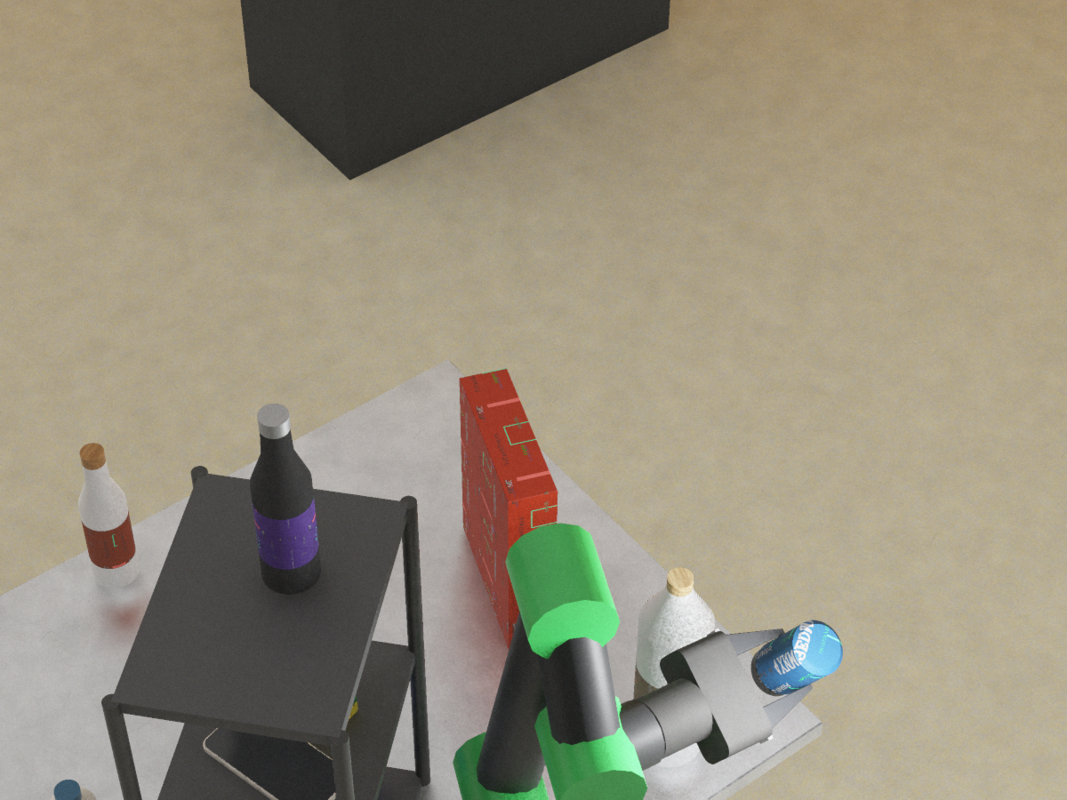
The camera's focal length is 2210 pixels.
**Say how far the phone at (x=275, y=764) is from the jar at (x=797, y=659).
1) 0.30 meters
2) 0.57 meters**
2)

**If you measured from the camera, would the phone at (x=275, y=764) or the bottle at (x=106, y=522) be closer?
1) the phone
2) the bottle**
1)

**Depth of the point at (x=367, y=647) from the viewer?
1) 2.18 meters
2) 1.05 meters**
1)

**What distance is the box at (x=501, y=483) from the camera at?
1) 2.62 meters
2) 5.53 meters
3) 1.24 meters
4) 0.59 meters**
1)

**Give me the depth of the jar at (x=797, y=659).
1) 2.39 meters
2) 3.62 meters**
1)

